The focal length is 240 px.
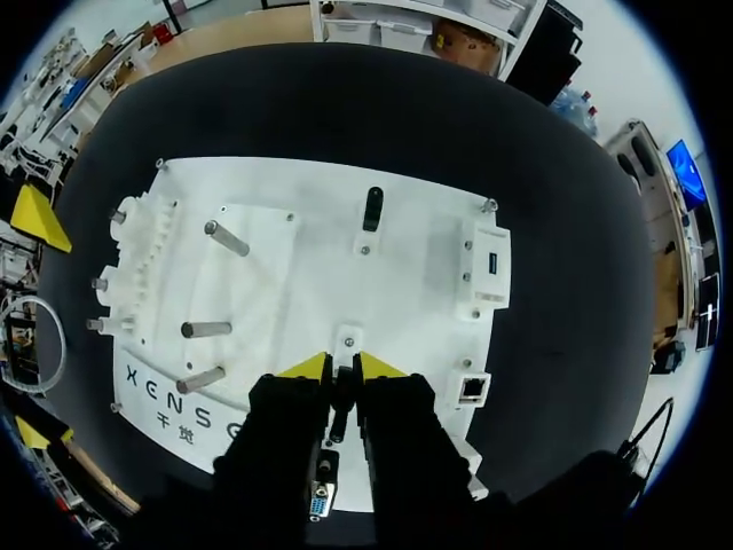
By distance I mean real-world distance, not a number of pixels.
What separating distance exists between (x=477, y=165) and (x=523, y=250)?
0.08 meters

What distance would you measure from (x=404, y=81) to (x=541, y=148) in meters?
0.16

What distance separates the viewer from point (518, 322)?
0.472 ft

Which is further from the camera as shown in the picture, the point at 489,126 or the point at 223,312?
the point at 489,126

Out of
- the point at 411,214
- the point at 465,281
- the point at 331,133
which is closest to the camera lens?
the point at 465,281

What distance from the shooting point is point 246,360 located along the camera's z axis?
0.426ft

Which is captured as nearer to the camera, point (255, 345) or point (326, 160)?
point (255, 345)

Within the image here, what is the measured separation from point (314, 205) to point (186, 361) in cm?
14.0

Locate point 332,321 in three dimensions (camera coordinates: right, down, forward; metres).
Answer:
(-0.012, 0.031, 0.138)

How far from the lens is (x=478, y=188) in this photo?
16.4 centimetres

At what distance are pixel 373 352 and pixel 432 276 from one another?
5.7 cm

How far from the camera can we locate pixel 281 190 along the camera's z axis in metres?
0.15

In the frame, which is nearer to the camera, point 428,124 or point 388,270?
point 388,270

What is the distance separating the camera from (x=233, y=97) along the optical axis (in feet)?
0.61

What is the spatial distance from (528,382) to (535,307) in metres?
0.06

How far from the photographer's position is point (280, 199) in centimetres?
15.3

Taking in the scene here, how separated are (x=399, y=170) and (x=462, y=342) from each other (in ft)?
0.41

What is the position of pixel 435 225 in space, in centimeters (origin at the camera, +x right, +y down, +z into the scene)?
(5.3, -2.8, 15.0)

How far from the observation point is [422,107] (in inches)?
7.15

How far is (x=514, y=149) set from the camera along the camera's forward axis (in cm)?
17.5

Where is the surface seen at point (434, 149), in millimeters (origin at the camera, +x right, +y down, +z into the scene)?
(65, -96, 171)

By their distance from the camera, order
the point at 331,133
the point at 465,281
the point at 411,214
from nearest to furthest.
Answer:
1. the point at 465,281
2. the point at 411,214
3. the point at 331,133

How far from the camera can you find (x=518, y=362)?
0.452 feet
